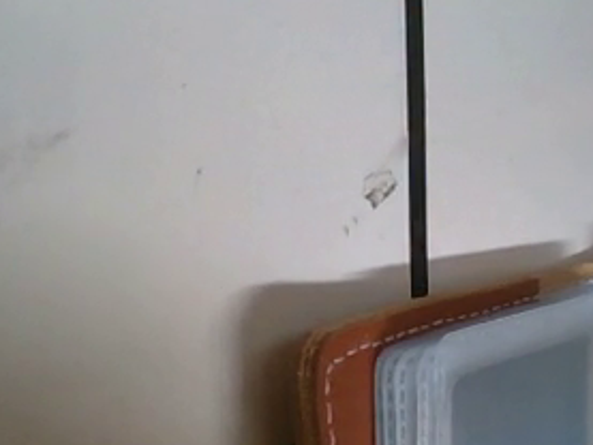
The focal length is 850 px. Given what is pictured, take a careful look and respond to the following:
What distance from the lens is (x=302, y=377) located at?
0.292ft

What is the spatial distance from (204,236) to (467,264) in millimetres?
49

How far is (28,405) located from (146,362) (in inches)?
0.49

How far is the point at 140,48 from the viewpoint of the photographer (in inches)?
3.10

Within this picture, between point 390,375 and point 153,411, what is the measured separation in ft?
0.092

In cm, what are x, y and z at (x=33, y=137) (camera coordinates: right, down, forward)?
(-2.1, -0.7, 7.1)

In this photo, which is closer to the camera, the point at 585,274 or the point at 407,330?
the point at 407,330

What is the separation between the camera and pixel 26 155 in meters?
0.071

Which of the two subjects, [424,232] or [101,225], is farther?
[424,232]

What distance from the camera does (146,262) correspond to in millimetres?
79

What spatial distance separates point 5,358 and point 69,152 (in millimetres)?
18

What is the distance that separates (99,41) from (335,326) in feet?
0.123

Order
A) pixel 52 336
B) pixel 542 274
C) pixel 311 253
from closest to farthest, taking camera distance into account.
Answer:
pixel 52 336 → pixel 311 253 → pixel 542 274

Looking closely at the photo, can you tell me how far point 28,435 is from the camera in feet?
0.230

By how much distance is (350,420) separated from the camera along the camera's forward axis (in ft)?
0.297

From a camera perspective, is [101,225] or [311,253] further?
[311,253]

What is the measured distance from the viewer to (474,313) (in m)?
0.110

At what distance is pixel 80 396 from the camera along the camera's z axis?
2.90 inches

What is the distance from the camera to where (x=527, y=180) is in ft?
0.435

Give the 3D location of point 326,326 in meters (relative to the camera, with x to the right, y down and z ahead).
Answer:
(0.003, 0.011, 0.092)

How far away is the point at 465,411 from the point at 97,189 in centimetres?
5.5

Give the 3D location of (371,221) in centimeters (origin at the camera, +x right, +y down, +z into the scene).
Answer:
(0.9, 0.0, 10.4)

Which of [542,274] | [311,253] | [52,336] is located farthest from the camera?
[542,274]
